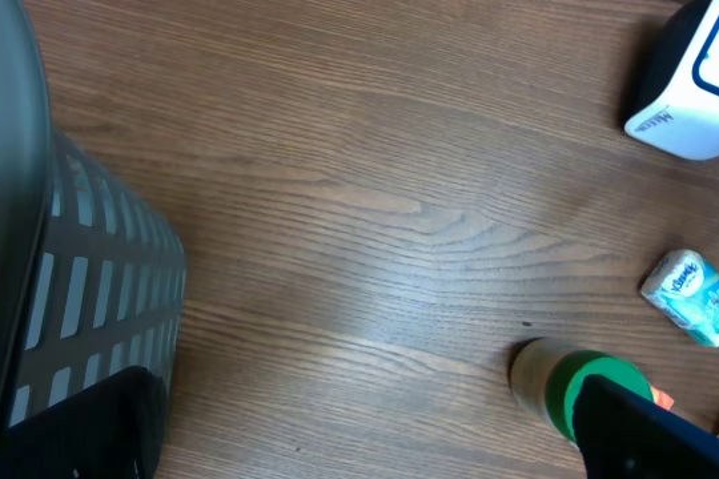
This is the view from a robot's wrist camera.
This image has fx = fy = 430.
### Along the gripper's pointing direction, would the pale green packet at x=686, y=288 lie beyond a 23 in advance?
no

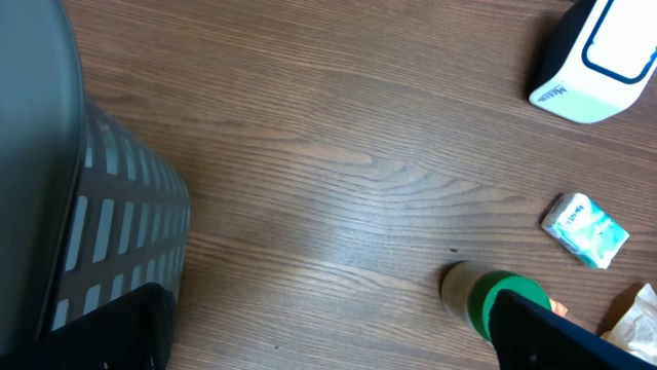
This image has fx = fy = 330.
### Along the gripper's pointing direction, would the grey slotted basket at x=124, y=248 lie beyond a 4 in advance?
no

